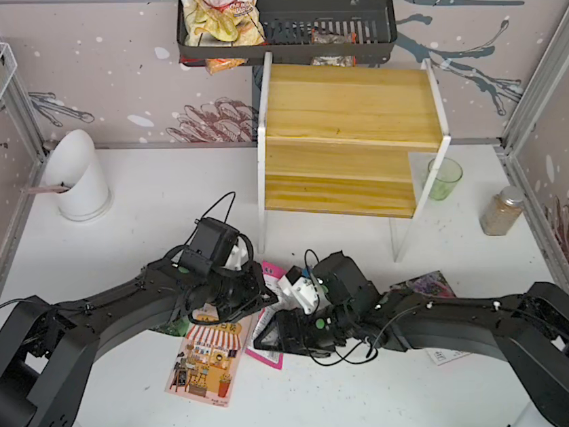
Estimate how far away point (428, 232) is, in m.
1.067
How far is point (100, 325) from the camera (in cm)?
50.5
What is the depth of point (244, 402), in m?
0.843
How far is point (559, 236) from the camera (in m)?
1.099
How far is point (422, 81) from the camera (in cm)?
88.1
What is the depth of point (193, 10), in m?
0.894
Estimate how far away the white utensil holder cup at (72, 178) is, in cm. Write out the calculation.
Endpoints: (57, 135), (88, 220)
Physical size ≈ 19.1 cm
Apparent size = sqrt((88 - 57)^2 + (220 - 135)^2) = 90 px
Focal length ≈ 490 px
Depth = focal length * physical size / apparent size = 490 * 19.1 / 90 = 104.0 cm
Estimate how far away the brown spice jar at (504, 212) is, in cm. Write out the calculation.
Endpoints: (484, 232), (523, 193)
Physical size ≈ 11.8 cm
Apparent size = sqrt((523 - 484)^2 + (232 - 193)^2) = 55 px
Depth = focal length * physical size / apparent size = 490 * 11.8 / 55 = 105.1 cm
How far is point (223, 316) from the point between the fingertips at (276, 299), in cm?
10.9
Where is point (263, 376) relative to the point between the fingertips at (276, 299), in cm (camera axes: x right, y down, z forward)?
-2.2, 13.3, -0.7
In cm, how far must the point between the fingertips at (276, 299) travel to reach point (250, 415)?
19.5
